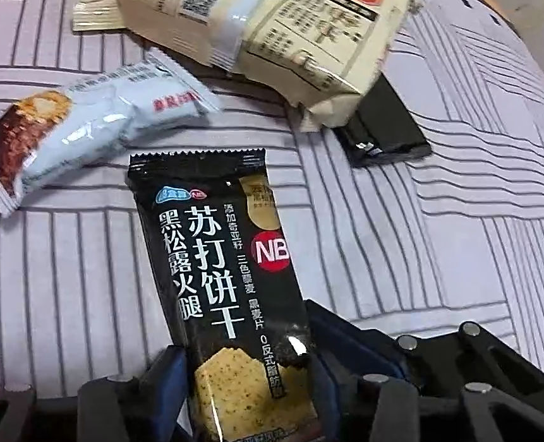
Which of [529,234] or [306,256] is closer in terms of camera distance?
[306,256]

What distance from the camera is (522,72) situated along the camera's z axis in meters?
0.407

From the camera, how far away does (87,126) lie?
0.152m

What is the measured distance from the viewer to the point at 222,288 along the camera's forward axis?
0.160 metres

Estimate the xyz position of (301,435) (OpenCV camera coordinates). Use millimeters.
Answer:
(10, 70, 144)

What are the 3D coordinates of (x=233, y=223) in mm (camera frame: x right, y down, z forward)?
(-14, 1, 171)

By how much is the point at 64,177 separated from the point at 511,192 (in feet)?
0.918

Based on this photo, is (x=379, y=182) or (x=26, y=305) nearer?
(x=26, y=305)

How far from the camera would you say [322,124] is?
0.687ft

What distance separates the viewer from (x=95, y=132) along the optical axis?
15.5 centimetres

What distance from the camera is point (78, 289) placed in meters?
0.153

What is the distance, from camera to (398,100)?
0.857 feet

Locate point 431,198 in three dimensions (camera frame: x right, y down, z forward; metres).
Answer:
(0.089, -0.013, 0.256)

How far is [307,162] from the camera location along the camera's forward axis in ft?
0.731

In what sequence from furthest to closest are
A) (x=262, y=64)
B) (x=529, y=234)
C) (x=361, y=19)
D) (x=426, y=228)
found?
(x=529, y=234) → (x=426, y=228) → (x=361, y=19) → (x=262, y=64)

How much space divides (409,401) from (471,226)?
19.7 centimetres

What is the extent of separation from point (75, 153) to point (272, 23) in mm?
99

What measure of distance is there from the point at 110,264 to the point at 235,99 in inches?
4.01

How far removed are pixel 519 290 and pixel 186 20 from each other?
0.788ft

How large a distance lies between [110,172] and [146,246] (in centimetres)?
3.4

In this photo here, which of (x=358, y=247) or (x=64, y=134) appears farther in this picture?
(x=358, y=247)

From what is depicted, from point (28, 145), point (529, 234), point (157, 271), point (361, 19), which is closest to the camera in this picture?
point (28, 145)

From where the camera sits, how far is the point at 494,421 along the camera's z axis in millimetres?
77
